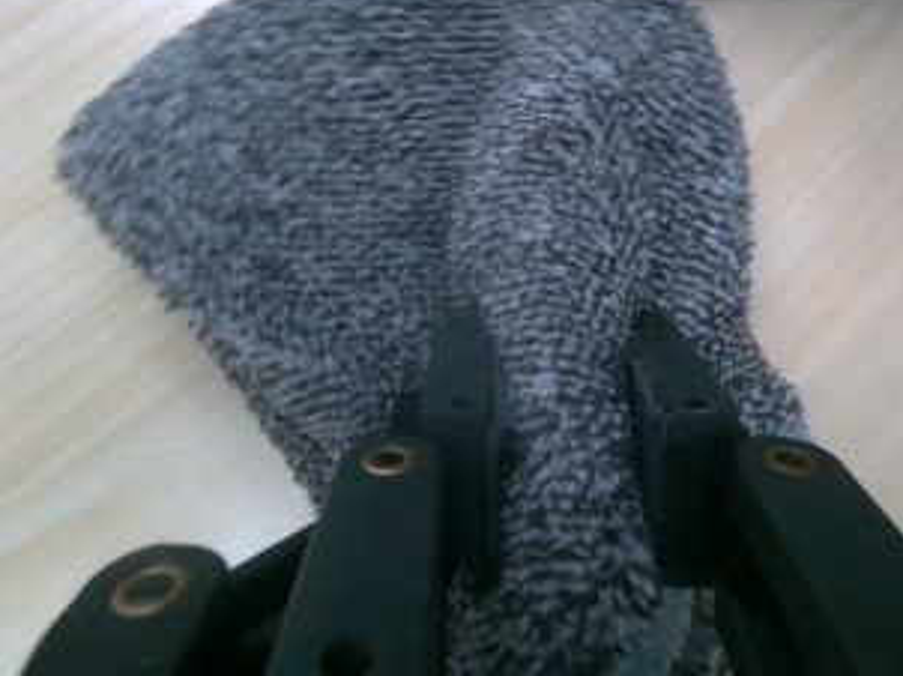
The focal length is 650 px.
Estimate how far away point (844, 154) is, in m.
0.14
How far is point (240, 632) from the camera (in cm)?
6.0
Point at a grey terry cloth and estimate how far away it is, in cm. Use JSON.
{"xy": [429, 133], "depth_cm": 9.5}
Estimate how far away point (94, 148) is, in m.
0.10
